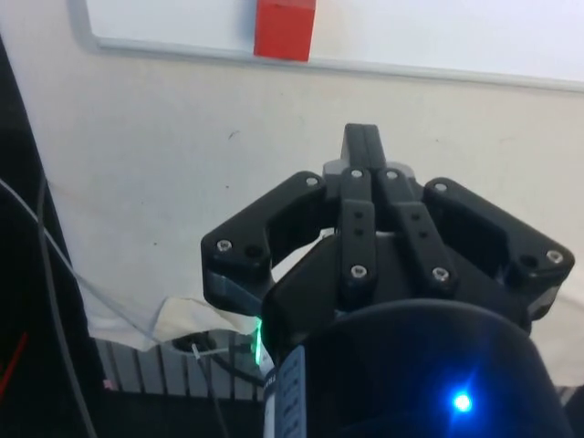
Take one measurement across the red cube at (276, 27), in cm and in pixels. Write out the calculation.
Actual span ≈ 4.8 cm
Opposite edges: (255, 26), (312, 31)
Span in pixels = sqrt((312 - 255)^2 + (31 - 26)^2) = 57 px
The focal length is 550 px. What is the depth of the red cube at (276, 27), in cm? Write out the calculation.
Depth = focal length * actual span / span in pixels = 550 * 4.8 / 57 = 46.3 cm
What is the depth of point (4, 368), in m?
1.020
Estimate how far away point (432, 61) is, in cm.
54.4
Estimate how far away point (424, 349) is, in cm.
10.9
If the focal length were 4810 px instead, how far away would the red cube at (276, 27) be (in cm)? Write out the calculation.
Depth = focal length * actual span / span in pixels = 4810 * 4.8 / 57 = 405.1 cm
